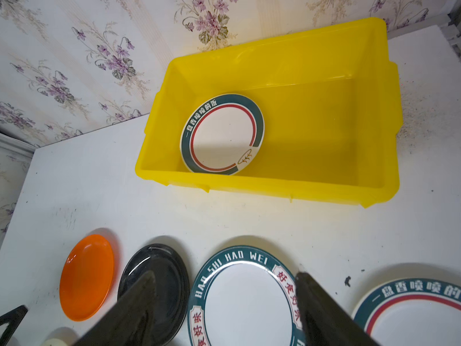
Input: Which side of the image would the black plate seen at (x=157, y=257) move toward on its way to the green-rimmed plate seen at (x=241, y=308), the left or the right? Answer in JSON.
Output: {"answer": "right"}
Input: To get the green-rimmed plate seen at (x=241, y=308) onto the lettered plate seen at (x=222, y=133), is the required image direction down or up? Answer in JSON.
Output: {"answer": "up"}
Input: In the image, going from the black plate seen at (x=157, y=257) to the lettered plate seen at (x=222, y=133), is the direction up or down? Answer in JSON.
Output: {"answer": "up"}
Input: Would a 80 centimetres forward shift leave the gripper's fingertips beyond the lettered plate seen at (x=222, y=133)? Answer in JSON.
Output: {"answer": true}
